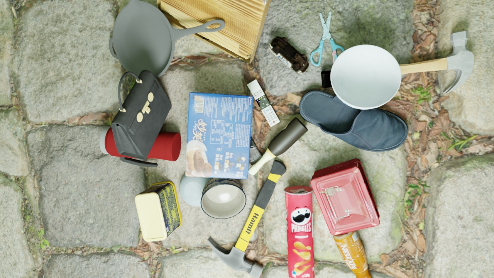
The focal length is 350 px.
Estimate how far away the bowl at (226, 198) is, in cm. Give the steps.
Edges: (201, 199), (246, 199)
True span across the view ≈ 11.7 cm
Apparent span = 246 - 201 = 45 px
Depth = focal length × true span / apparent span = 350 × 11.7 / 45 = 91.0 cm
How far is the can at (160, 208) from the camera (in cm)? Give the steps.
Edges: (152, 184), (164, 239)
True span across the view ≈ 15.3 cm
Apparent span = √((164 - 152)² + (239 - 184)²) = 56 px
Depth = focal length × true span / apparent span = 350 × 15.3 / 56 = 95.6 cm
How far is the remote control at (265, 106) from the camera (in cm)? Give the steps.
Edges: (251, 81), (275, 124)
True span across the view ≈ 12.7 cm
Apparent span = √((275 - 251)² + (124 - 81)²) = 49 px
Depth = focal length × true span / apparent span = 350 × 12.7 / 49 = 90.7 cm
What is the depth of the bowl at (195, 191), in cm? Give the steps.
Edges: (202, 177), (192, 206)
True span across the view ≈ 8.3 cm
Apparent span = √((202 - 192)² + (206 - 177)²) = 31 px
Depth = focal length × true span / apparent span = 350 × 8.3 / 31 = 93.7 cm
